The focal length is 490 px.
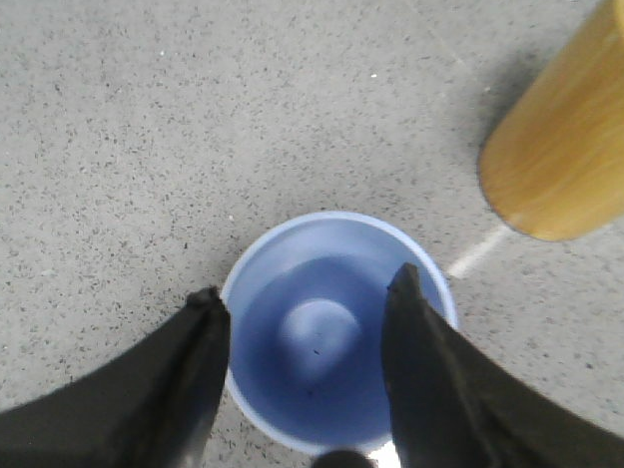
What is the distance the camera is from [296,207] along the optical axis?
0.284 m

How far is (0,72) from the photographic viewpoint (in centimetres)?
30.4

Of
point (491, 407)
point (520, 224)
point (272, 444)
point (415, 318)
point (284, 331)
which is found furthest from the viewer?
point (520, 224)

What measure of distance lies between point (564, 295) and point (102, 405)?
0.868 feet

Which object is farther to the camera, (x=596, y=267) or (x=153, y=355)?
(x=596, y=267)

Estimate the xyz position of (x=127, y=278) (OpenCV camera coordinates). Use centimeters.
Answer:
(-10.0, 2.4, 26.9)

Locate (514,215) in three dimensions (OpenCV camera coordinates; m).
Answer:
(0.113, -0.011, 0.272)

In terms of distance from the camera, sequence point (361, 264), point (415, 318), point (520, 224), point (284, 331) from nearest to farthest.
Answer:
point (415, 318) < point (361, 264) < point (284, 331) < point (520, 224)

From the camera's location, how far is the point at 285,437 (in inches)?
5.96

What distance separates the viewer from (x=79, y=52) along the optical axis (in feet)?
1.017

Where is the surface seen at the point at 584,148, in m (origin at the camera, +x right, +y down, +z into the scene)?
(0.113, -0.036, 0.203)

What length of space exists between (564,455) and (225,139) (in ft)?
0.860

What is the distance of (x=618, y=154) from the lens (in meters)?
0.193

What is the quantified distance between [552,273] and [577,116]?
0.359 ft

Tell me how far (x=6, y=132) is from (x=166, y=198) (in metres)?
0.105

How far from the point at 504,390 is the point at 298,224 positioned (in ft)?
0.332

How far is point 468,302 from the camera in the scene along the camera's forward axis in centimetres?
27.1

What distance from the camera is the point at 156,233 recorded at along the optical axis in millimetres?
277

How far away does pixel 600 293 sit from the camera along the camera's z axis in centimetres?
27.4

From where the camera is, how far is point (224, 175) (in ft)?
0.946

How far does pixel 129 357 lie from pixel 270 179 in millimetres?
212

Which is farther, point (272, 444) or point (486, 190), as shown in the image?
point (486, 190)

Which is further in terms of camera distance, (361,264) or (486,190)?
(486,190)
